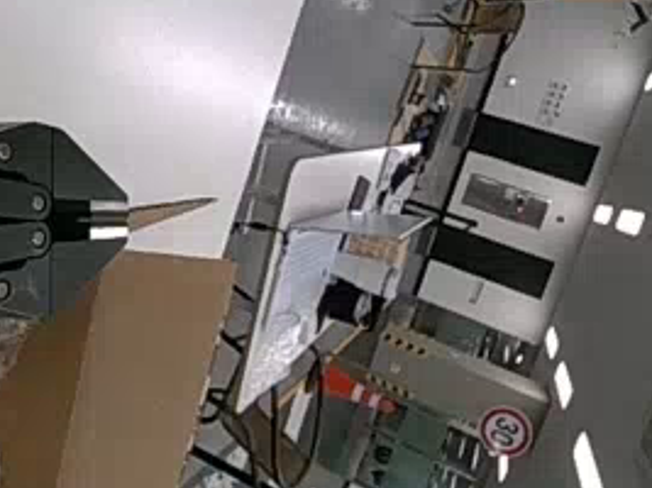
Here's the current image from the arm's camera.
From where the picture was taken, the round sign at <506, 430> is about 460.5 centimeters away.
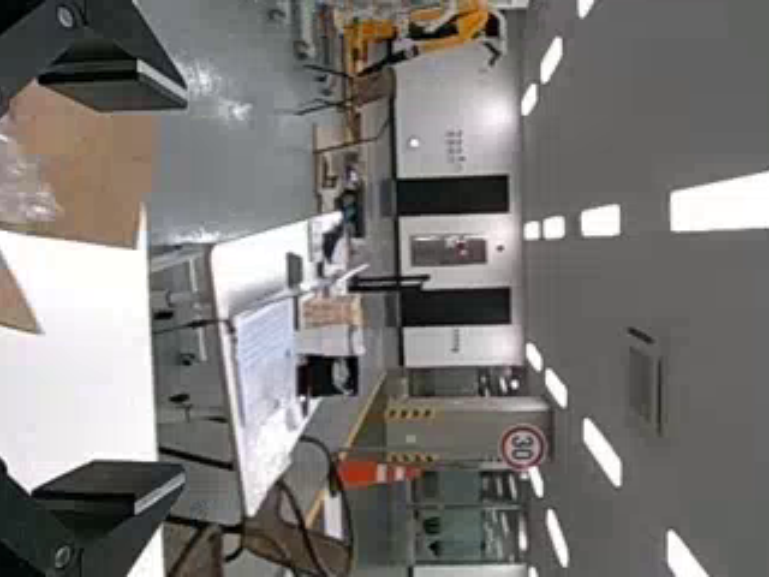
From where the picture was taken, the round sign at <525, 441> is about 485.2 centimeters away.
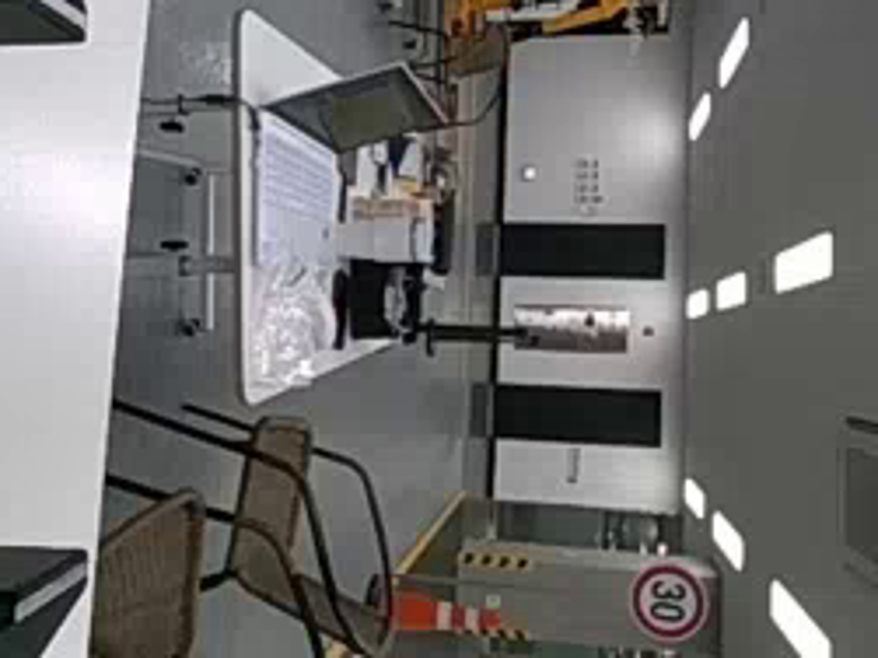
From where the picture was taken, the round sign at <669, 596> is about 447.0 centimeters away.
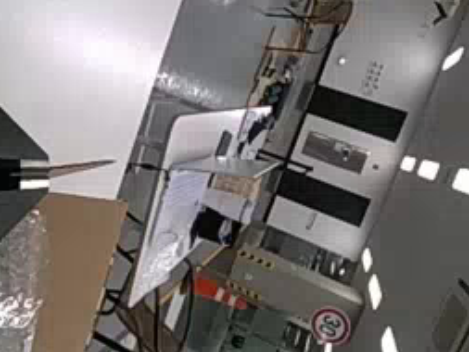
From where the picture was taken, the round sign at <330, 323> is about 465.0 centimeters away.
